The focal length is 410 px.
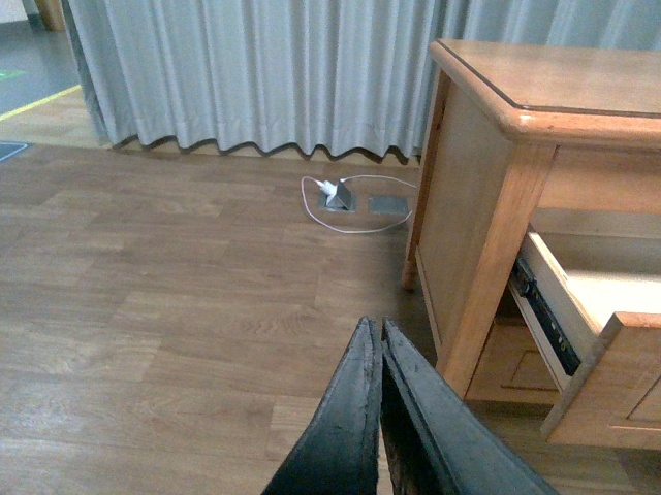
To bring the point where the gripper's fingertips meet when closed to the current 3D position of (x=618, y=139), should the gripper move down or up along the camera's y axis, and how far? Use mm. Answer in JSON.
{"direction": "up", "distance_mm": 115}

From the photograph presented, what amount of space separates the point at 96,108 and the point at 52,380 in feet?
3.718

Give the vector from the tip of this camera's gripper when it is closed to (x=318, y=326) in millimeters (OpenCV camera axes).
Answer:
(-33, 131, 762)

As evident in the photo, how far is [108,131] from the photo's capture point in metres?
1.515

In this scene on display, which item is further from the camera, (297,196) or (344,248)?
(297,196)

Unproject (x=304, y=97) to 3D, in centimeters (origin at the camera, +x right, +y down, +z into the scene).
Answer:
(-9.2, -55.3, 145.5)

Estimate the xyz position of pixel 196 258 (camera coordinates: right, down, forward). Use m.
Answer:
(-0.335, 0.012, 1.036)

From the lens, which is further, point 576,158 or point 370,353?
point 576,158

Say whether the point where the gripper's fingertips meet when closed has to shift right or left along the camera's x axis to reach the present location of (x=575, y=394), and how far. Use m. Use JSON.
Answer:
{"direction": "right", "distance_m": 0.179}

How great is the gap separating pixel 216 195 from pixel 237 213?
0.452 feet

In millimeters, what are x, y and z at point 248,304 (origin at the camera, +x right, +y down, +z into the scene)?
(-180, 113, 910)

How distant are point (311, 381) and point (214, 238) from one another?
0.530m

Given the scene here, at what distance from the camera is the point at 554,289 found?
370 millimetres

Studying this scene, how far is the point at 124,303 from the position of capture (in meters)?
0.892

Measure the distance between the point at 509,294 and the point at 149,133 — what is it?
1.476 metres

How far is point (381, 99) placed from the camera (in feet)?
4.742

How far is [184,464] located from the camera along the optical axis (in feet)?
1.988

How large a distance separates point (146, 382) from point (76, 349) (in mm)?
174

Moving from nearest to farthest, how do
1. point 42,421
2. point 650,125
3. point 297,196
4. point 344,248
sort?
point 650,125 → point 42,421 → point 344,248 → point 297,196

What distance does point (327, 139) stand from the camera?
5.103ft

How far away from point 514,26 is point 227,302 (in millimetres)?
1192

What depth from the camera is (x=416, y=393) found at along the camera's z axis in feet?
0.240

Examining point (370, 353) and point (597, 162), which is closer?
point (370, 353)

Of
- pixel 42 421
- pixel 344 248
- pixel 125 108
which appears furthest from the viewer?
pixel 125 108

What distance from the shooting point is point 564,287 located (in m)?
0.354

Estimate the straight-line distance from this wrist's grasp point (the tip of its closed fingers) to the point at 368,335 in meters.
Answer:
0.013

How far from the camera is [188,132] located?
1528mm
